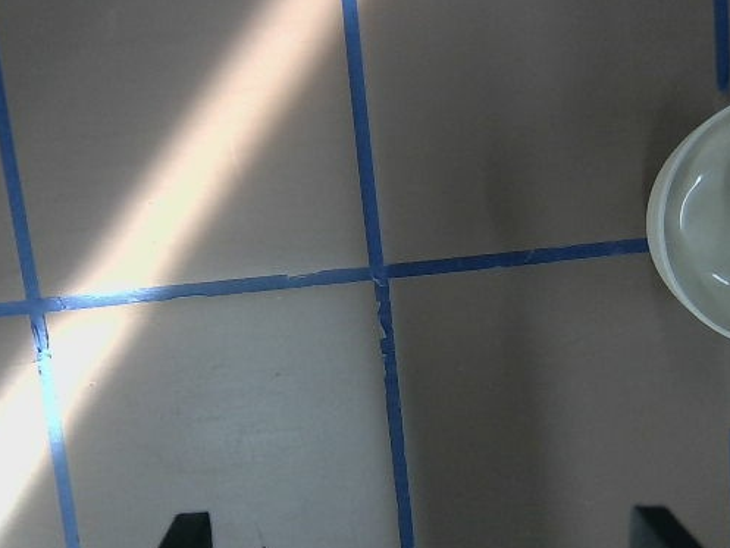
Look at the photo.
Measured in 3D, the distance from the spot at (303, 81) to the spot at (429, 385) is 22.5 cm.
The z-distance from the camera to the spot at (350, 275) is 46.8 cm.
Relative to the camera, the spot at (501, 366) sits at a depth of 47.5 cm.
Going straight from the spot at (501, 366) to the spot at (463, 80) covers 19.7 cm.
